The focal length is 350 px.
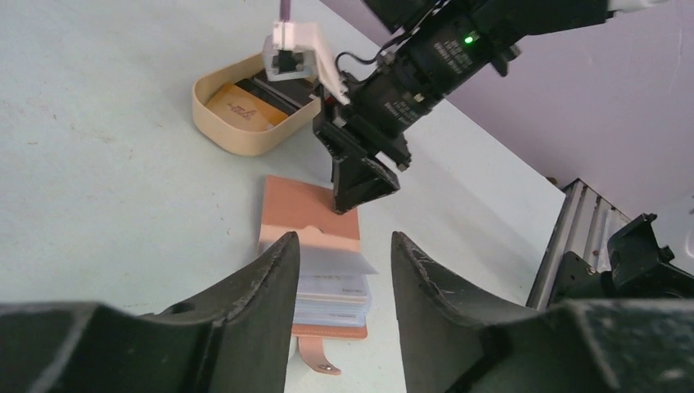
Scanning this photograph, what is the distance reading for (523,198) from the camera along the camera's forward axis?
543 millimetres

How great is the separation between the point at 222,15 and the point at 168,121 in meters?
0.257

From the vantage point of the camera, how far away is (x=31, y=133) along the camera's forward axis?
317mm

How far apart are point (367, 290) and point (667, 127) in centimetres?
54.8

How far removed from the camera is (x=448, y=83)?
27.1cm

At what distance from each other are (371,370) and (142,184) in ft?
0.878

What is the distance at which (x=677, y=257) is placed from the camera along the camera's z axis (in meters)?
0.300

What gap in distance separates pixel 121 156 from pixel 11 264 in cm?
12.3

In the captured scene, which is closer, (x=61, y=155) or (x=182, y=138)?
(x=61, y=155)

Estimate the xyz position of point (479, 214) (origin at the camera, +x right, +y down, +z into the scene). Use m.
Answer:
(0.180, 0.023, 0.481)

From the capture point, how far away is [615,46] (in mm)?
521

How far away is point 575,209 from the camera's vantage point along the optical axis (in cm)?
57.6

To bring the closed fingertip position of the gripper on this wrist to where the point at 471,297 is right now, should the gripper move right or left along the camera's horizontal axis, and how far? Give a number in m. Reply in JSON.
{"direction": "right", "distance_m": 0.030}

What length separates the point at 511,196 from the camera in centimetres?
53.6

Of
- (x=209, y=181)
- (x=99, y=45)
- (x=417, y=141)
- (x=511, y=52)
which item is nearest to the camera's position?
(x=511, y=52)

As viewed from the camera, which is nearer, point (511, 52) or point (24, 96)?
point (511, 52)

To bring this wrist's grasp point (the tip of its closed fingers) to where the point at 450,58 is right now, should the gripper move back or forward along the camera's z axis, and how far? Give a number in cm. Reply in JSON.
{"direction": "forward", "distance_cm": 11.0}

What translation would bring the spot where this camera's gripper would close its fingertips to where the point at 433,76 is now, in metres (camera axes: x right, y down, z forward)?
(0.066, -0.110, 0.119)

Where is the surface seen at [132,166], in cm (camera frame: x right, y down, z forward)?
(-20.8, -3.0, 33.4)

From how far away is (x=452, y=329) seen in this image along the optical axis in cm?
6.2

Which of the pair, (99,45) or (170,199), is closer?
(170,199)

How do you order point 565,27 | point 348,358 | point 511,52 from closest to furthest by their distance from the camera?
point 565,27 → point 511,52 → point 348,358

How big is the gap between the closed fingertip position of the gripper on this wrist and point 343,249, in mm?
208

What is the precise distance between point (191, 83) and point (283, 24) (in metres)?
0.217

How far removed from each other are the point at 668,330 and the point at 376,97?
0.271 meters

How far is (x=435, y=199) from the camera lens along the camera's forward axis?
467 millimetres

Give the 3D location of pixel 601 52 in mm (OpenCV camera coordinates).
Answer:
(388, -222, 534)
